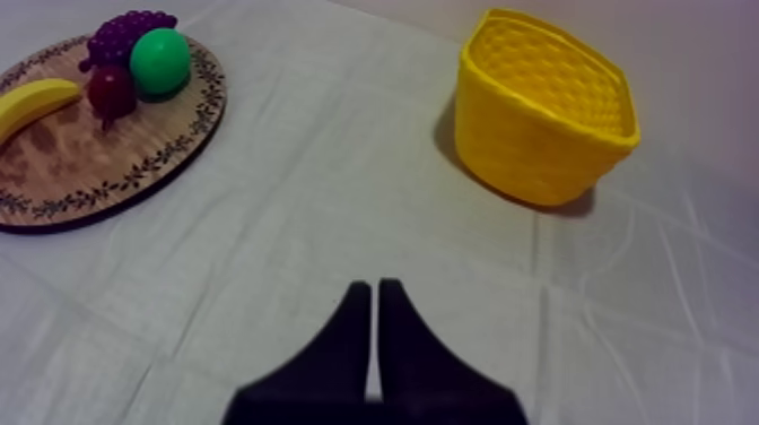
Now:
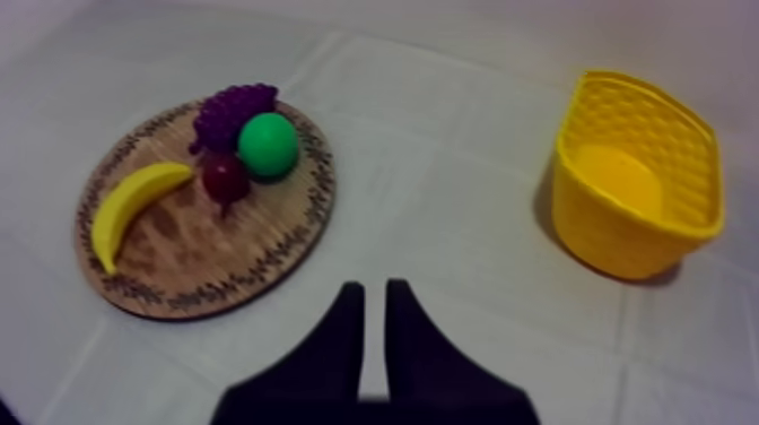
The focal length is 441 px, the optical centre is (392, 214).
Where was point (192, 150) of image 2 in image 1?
[82, 68]
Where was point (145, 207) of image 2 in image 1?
[25, 125]
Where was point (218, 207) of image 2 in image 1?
[100, 122]
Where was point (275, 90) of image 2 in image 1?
[174, 20]
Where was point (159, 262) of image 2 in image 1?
[31, 174]
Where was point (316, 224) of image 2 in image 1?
[201, 134]
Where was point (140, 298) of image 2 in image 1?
[4, 208]
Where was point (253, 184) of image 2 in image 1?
[140, 103]
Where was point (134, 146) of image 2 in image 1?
[25, 72]
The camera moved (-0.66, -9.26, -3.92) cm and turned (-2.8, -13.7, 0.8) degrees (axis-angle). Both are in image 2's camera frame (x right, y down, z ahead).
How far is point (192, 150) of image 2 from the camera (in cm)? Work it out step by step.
Same point in image 1: (82, 68)
Lens distortion: too large to triangulate
Depth by eye ≈ 43.7 cm
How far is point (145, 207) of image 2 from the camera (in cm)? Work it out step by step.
Same point in image 1: (25, 125)
Lens distortion: too large to triangulate
Depth by eye ≈ 42.5 cm
